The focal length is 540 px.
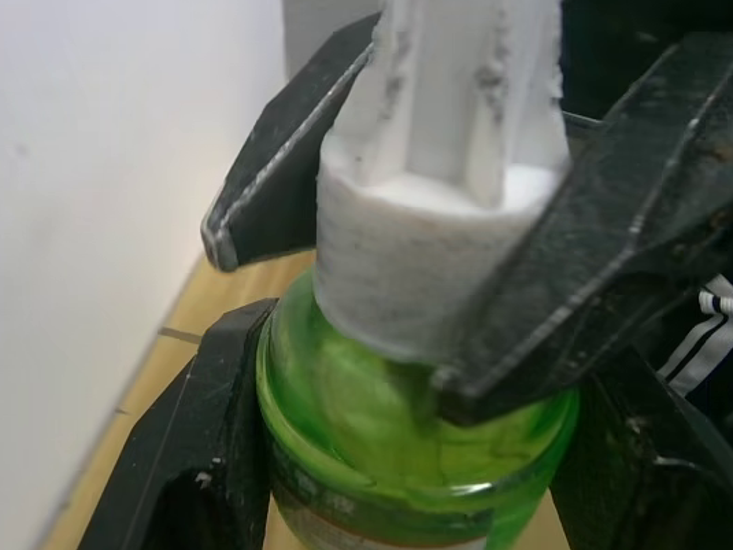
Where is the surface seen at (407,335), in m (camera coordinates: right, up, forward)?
(0.004, -0.006, 0.055)

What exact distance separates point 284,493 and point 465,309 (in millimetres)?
34

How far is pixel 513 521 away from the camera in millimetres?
66

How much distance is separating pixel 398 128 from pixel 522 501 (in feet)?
0.151

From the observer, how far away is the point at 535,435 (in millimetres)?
63

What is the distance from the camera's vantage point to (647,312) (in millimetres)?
64

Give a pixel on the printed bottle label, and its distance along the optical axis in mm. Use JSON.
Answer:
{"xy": [388, 547], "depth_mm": 63}

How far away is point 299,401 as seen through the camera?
0.203ft

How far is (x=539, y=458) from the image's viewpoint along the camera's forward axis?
0.208 feet

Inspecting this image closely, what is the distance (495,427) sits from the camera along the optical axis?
61mm

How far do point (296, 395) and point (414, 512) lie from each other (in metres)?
0.018

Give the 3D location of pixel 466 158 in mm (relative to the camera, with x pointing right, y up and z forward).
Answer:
(9, 11, 51)

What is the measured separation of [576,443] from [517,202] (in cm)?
3.5

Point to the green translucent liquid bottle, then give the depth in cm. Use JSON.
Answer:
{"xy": [396, 480], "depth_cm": 5.8}

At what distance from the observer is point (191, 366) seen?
68mm

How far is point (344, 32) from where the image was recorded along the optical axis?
7.5 centimetres
